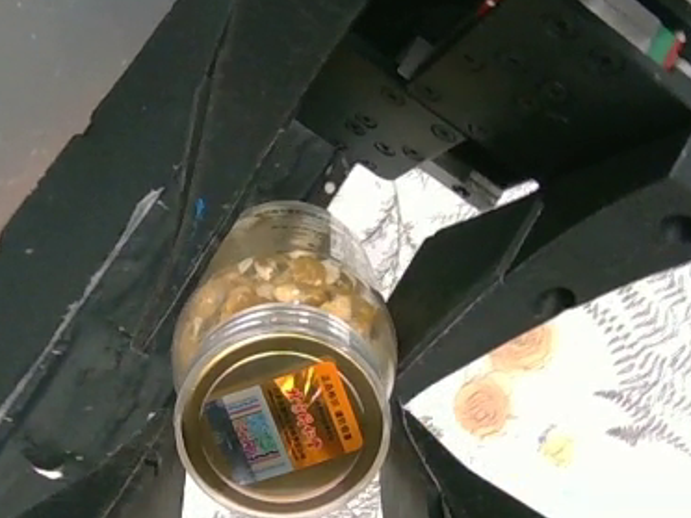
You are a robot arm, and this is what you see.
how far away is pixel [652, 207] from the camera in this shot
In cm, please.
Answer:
roughly 13.5 cm
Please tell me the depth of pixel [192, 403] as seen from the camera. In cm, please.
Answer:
roughly 12.8 cm
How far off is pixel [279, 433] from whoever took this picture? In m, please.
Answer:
roughly 0.129 m
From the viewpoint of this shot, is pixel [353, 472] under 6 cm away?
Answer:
no
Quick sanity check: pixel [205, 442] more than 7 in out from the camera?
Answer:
no
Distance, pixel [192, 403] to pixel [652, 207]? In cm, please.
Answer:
roughly 8.9 cm
